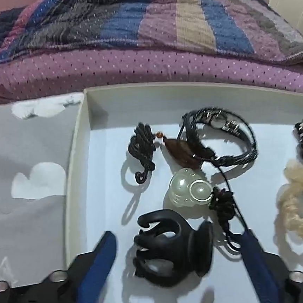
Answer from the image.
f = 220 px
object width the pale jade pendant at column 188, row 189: 3 centimeters
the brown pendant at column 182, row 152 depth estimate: 18 centimeters
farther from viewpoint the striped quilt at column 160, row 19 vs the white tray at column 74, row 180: The striped quilt
